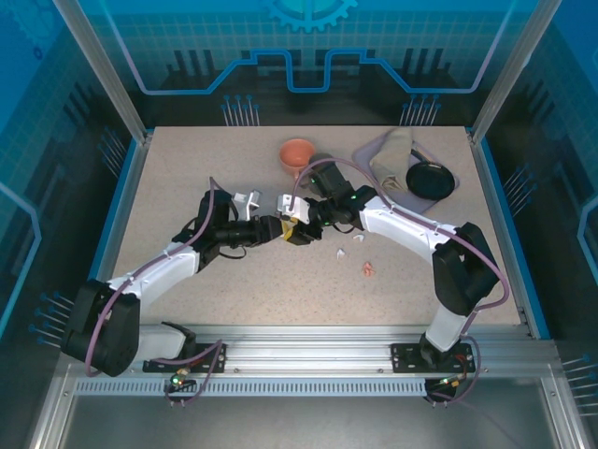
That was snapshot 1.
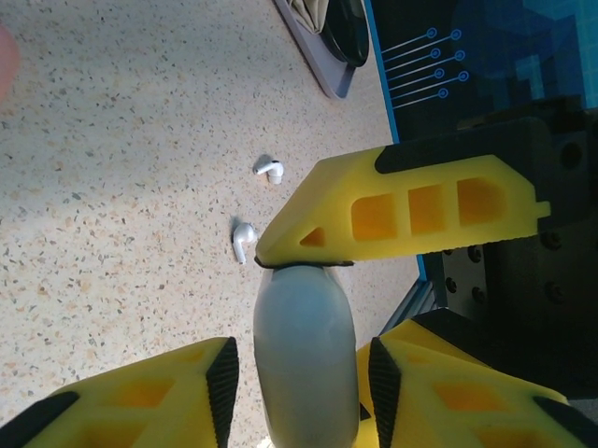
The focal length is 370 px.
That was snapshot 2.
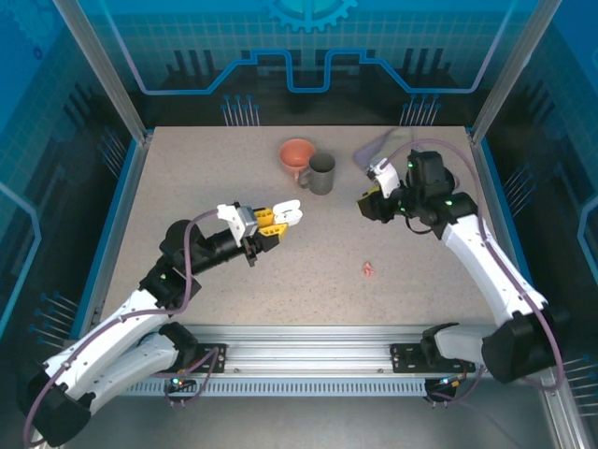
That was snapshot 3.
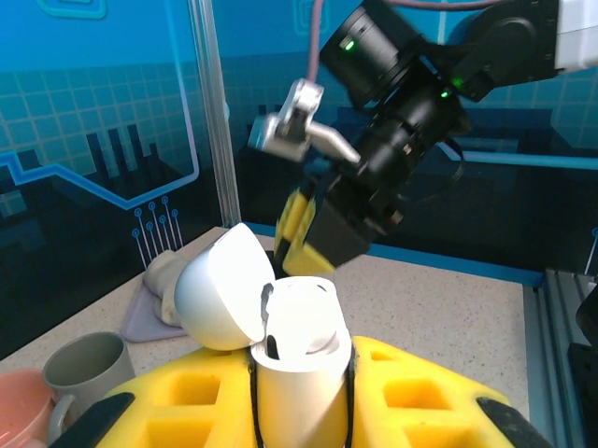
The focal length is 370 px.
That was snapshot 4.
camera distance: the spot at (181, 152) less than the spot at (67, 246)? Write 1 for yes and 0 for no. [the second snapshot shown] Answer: 0
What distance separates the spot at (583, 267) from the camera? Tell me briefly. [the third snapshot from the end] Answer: Roughly 9.4cm from the viewpoint.
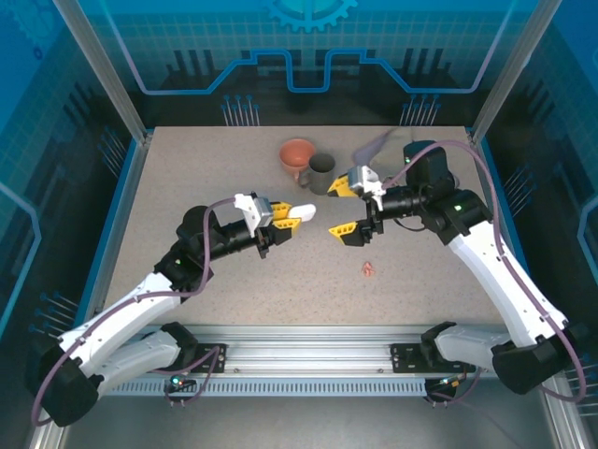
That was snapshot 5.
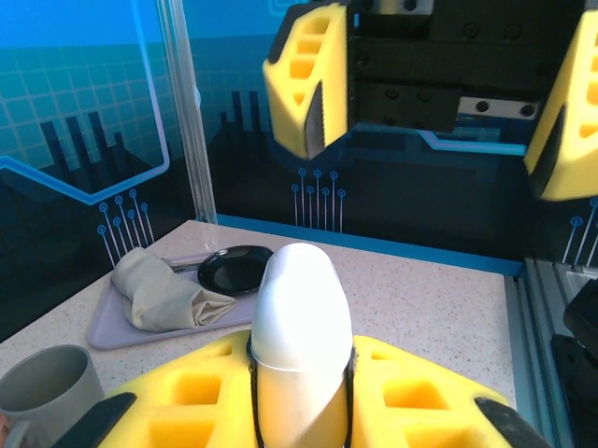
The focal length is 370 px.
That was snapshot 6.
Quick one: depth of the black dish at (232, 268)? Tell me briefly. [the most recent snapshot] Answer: About 67.5cm.
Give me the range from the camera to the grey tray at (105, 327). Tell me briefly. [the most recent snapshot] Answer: Close to 56.3cm.
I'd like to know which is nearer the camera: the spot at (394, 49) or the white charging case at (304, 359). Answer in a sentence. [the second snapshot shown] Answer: The nearer one is the white charging case at (304, 359).
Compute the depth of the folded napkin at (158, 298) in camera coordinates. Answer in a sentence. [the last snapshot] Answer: That's 58.1cm.
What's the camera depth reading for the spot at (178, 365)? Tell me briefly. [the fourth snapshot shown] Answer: Looks like 7.2cm.
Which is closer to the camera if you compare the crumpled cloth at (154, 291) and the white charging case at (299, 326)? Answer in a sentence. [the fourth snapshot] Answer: The closer one is the white charging case.
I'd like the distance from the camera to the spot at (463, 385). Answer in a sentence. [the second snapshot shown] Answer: I'd say 6.9cm.
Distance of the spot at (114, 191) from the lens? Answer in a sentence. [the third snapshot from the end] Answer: It's 69.2cm away.
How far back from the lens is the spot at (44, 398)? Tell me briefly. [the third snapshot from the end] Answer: 41.9cm, roughly.
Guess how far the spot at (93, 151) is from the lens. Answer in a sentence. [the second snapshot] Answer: The spot at (93, 151) sits about 20.8cm away.
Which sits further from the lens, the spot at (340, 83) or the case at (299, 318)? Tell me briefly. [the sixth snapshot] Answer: The spot at (340, 83), by depth.
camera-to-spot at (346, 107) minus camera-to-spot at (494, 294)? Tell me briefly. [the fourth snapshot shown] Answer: Looks like 12.2cm.
